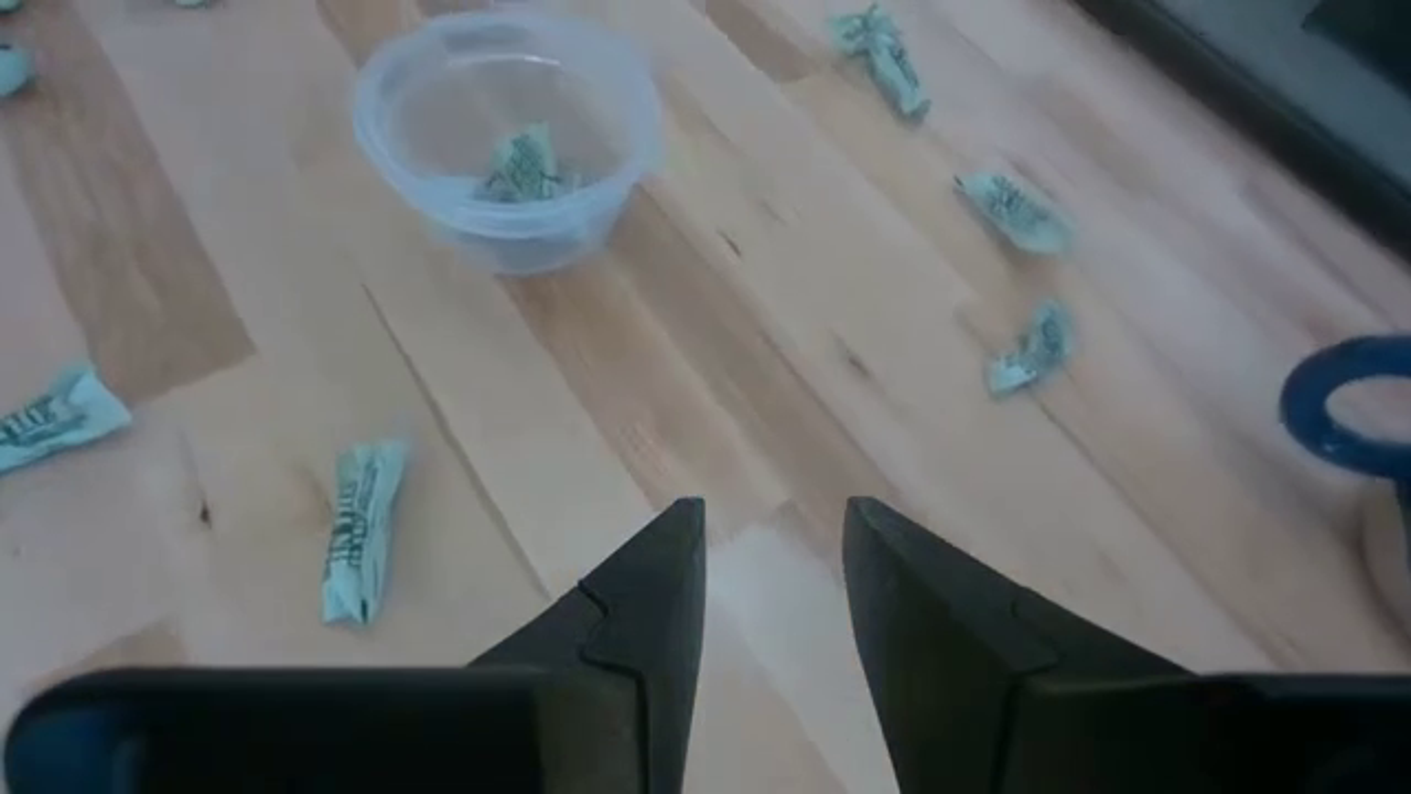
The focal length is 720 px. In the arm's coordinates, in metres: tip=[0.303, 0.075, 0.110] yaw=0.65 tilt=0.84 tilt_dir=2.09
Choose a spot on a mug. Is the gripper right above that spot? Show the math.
Mug: at (1370, 356)
Where the gripper would land: (680, 648)
Offset right in the picture ≈ 0.231 m
Offset up in the picture ≈ 0.094 m
Picture right, in the arm's axes = (cos(yaw), sin(yaw)) = (cos(0.65), sin(0.65)) = (0.796, 0.605)
Picture up, in the arm's axes = (-sin(yaw), cos(yaw)) = (-0.605, 0.796)
Move = offset right * picture right + offset up * picture up = 0.231 * (0.796, 0.605) + 0.094 * (-0.605, 0.796) = (0.127, 0.215) m
Goal = tip + move = (0.303, 0.075) + (0.127, 0.215) = (0.430, 0.290) m
Distance to move = sqrt(0.127^2 + 0.215^2) = 0.250 m
Lined up (within 0.02 m)? 0.250 >= 0.02, so no
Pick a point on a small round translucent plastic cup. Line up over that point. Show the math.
Small round translucent plastic cup: at (492, 73)
Where the gripper would land: (680, 648)
Offset right in the picture ≈ -0.086 m
Offset up in the picture ≈ 0.216 m
Picture right, in the arm's axes = (cos(yaw), sin(yaw)) = (cos(0.65), sin(0.65)) = (0.796, 0.605)
Picture up, in the arm's axes = (-sin(yaw), cos(yaw)) = (-0.605, 0.796)
Move = offset right * picture right + offset up * picture up = -0.086 * (0.796, 0.605) + 0.216 * (-0.605, 0.796) = (-0.199, 0.120) m
Goal = tip + move = (0.303, 0.075) + (-0.199, 0.120) = (0.104, 0.195) m
Distance to move = sqrt((-0.199)^2 + 0.120^2) = 0.232 m
Lined up to begin with (within 0.02 m)? 0.232 >= 0.02, so no
